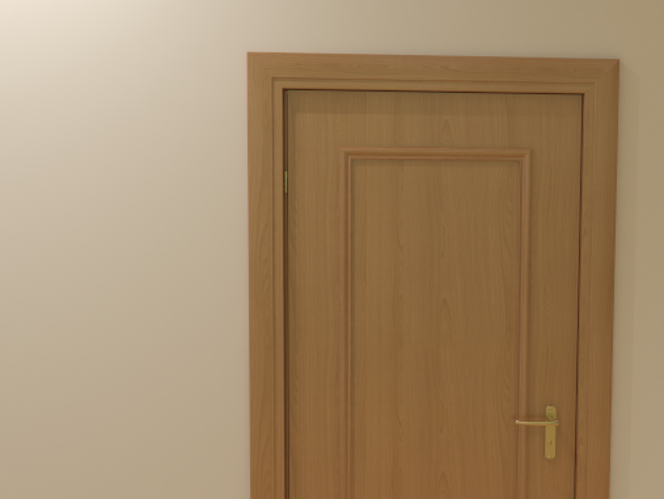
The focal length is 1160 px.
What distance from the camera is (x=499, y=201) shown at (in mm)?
3256

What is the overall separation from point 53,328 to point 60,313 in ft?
0.15

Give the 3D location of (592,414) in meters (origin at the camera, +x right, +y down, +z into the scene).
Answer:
(0.75, 0.47, 3.26)

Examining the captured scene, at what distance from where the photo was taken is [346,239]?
325cm

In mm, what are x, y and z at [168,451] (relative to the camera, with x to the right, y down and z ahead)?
(-455, 564, 3275)

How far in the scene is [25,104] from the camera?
322 cm

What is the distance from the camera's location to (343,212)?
3.24m

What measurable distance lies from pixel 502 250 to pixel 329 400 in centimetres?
65

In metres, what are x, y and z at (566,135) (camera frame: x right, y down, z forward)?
(0.66, -0.32, 3.25)

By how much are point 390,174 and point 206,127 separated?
1.70 ft

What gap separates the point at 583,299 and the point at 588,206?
10.4 inches

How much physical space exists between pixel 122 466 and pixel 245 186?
85 centimetres

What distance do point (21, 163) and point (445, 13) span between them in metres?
1.22

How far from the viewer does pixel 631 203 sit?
325 cm

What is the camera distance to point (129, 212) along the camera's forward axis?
127 inches

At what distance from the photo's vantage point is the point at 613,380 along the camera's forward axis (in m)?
3.28

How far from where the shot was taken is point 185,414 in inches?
129

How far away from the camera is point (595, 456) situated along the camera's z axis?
3.27 meters
